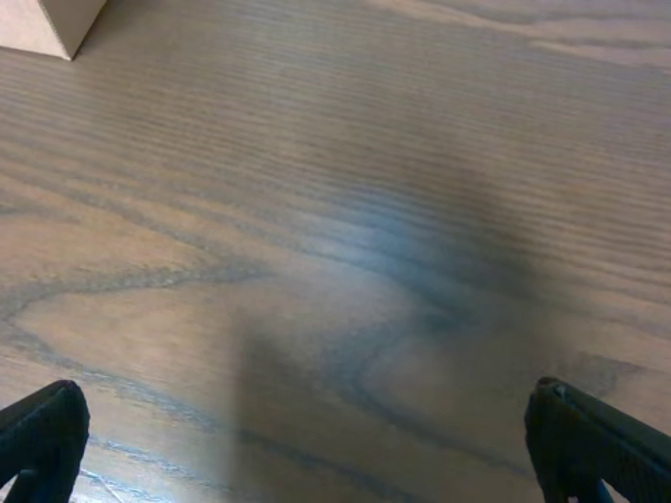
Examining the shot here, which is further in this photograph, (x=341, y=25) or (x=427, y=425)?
(x=341, y=25)

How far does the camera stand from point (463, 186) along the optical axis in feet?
0.729

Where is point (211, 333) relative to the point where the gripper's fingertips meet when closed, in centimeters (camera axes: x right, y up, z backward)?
(-4.2, 0.2, -8.4)

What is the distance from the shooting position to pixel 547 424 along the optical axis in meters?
0.091

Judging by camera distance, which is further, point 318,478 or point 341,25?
point 341,25

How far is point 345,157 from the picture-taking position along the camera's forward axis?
0.727 ft

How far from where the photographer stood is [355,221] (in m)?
0.208

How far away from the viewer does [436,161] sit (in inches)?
8.93

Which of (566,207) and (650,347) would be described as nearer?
(650,347)

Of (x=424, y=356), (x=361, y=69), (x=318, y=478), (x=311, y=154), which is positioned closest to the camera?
(x=318, y=478)

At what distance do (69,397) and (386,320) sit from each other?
12.7 centimetres

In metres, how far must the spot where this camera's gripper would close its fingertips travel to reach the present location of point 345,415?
0.083

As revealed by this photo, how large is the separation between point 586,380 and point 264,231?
0.478 feet

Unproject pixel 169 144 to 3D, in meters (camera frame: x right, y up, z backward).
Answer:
(-0.080, 0.052, -0.213)

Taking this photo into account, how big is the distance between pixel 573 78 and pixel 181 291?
240 mm

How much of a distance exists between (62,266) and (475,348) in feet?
0.575

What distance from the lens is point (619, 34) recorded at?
28.2 centimetres

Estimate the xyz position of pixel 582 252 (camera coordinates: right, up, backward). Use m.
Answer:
(0.112, 0.000, -0.214)

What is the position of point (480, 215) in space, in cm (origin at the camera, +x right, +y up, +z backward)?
(6.7, 1.7, -21.6)

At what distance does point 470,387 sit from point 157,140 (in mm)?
179

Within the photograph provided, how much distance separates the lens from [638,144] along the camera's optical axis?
0.246 meters

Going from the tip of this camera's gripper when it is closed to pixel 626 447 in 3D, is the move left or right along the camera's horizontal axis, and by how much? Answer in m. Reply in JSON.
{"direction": "right", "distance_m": 0.052}

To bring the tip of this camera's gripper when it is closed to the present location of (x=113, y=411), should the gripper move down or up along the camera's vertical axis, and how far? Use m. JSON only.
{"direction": "down", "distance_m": 0.025}

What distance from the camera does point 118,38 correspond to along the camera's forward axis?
0.238m

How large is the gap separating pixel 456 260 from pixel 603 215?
0.259 ft

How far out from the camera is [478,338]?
19.1 centimetres

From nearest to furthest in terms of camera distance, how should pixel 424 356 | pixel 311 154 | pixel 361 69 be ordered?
pixel 424 356, pixel 311 154, pixel 361 69
